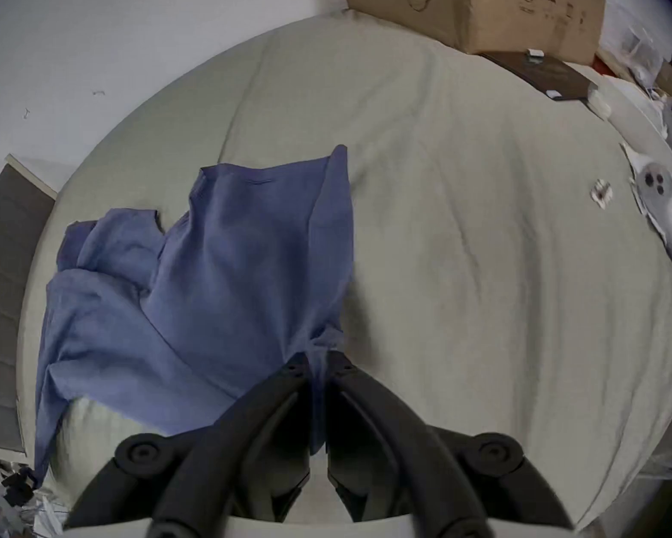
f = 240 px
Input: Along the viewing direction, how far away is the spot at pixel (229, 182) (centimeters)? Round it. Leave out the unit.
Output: 20
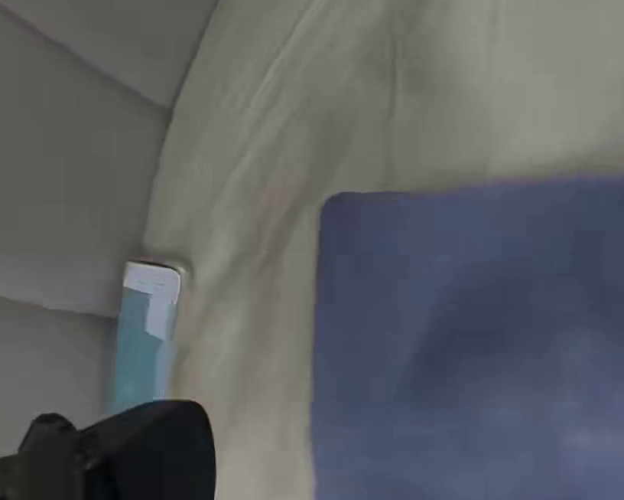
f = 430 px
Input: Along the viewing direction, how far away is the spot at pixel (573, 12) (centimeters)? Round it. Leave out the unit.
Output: 14
